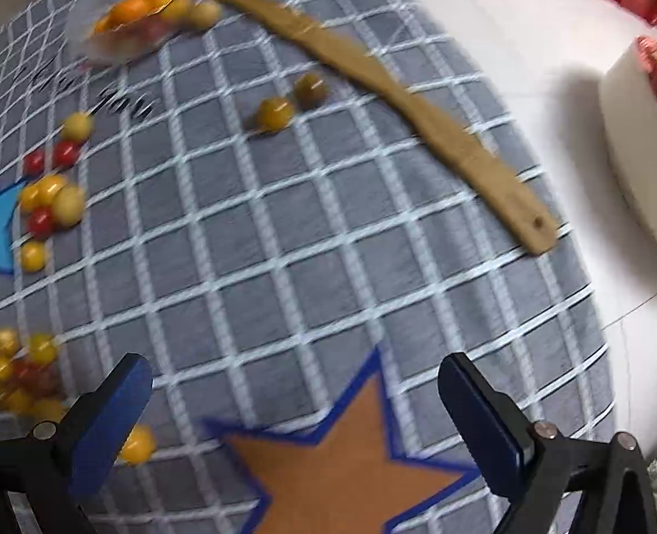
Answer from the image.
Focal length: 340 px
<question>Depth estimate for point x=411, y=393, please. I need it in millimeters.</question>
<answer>173 millimeters</answer>
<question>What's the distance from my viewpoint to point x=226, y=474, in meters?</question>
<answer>0.161 meters</answer>
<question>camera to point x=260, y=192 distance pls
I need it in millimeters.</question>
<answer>193 millimeters</answer>
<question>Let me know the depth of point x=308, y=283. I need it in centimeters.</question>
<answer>18.4 centimeters</answer>
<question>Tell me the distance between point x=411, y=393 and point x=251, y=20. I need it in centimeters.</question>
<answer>29.4 centimeters</answer>
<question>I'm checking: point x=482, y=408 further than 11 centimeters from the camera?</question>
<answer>no</answer>
